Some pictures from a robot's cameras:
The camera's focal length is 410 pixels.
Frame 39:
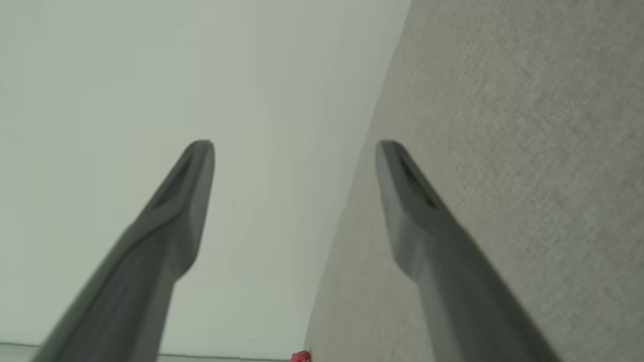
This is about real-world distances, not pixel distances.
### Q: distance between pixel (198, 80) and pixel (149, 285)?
That's roughly 61.7 cm.

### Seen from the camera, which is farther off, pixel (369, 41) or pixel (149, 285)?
It's pixel (369, 41).

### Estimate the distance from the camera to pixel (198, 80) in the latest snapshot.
Around 63.8 cm.

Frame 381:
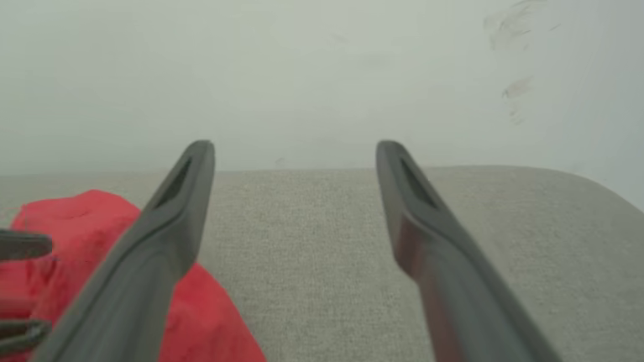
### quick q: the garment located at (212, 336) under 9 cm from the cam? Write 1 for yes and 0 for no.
0

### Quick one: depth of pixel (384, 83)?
Maybe 58.3 cm.

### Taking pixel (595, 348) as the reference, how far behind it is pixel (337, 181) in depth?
16.6 cm farther.

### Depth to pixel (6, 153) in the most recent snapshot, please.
Its depth is about 60.3 cm.

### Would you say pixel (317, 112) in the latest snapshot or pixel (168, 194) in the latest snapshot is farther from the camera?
Pixel (317, 112) in the latest snapshot.

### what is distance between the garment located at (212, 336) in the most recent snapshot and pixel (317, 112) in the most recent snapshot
It comes to 43.7 cm.

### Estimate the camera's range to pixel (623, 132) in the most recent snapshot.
I'd say 64.4 cm.

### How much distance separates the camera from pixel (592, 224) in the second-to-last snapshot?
Approximately 16.8 cm.

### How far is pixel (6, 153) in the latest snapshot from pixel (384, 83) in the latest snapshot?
Somewhere around 59.7 cm.

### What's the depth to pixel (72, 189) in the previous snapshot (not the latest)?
Somewhere near 77.2 cm.

